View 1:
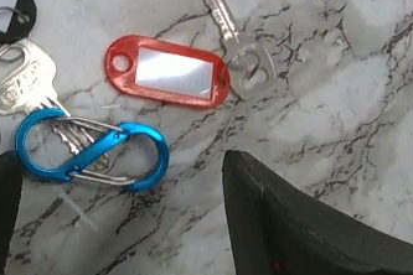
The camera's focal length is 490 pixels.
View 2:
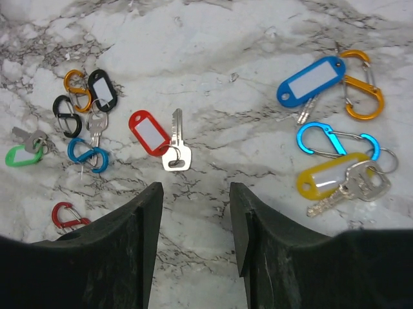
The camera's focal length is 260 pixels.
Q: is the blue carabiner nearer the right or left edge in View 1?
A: left
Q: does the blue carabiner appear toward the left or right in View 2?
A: left
